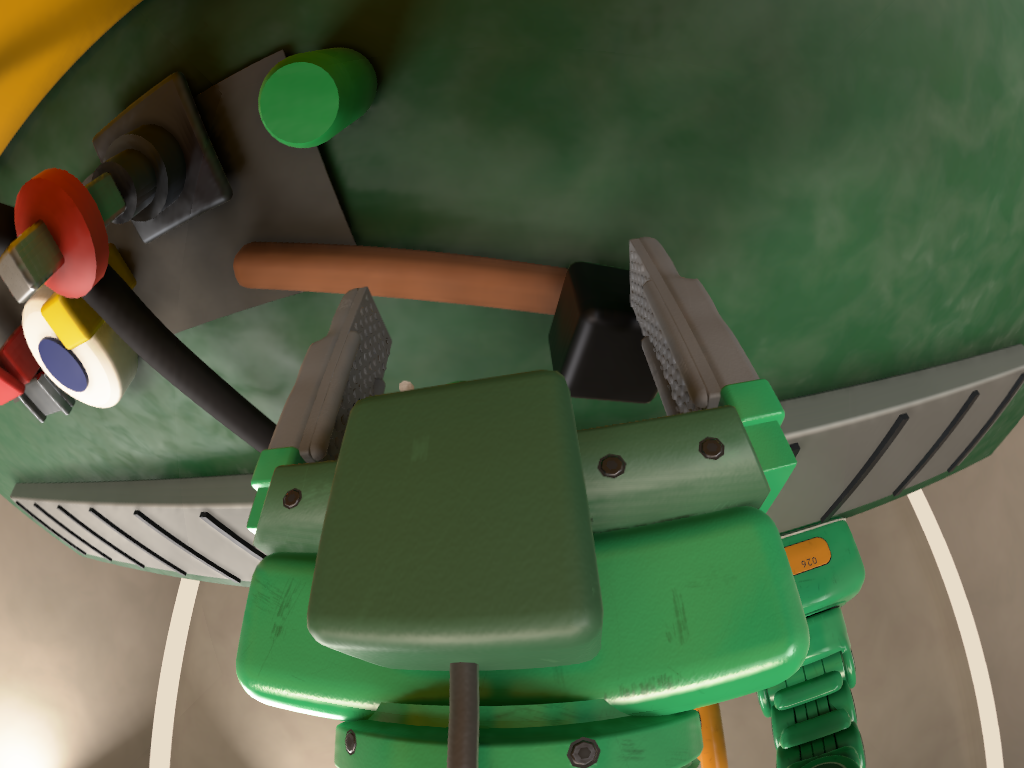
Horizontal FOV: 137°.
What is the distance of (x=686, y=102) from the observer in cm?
15.0

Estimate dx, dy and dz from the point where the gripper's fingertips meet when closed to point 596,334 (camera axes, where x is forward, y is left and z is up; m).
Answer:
(0.010, -0.037, -0.015)

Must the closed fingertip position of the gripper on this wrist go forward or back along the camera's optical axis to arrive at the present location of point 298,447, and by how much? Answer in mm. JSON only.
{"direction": "back", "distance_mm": 56}

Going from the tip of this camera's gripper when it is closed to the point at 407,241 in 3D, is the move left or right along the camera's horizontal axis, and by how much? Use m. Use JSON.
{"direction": "left", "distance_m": 0.047}

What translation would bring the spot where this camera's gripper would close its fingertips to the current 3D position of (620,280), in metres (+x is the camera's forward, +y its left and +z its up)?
(0.025, -0.051, 0.011)

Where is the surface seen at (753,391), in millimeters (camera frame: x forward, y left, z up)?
(83, -53, -2)

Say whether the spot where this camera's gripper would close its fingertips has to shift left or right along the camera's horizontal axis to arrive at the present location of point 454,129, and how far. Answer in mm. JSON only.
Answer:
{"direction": "left", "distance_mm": 21}

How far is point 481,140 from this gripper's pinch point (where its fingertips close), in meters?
0.072

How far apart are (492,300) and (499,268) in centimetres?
1.6

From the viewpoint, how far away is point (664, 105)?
0.497ft

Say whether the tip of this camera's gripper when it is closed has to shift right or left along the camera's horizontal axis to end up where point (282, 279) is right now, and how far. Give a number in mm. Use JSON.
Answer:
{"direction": "left", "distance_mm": 107}

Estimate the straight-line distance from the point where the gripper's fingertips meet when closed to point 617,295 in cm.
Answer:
4.9

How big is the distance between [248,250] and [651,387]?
0.669ft

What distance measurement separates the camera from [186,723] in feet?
4.415

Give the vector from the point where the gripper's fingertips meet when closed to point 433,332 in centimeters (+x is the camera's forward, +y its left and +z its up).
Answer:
(8.5, 4.1, -0.5)

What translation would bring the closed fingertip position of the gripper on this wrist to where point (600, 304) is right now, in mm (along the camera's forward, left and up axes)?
(8, -38, -3)

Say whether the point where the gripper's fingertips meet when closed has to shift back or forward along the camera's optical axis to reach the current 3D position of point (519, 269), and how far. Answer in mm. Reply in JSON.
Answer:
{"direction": "forward", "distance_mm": 43}

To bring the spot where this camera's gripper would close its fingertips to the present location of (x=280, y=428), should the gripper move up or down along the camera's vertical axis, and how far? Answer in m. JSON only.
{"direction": "down", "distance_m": 0.046}

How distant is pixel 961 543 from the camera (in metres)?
1.039

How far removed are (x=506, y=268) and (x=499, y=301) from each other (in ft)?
0.053
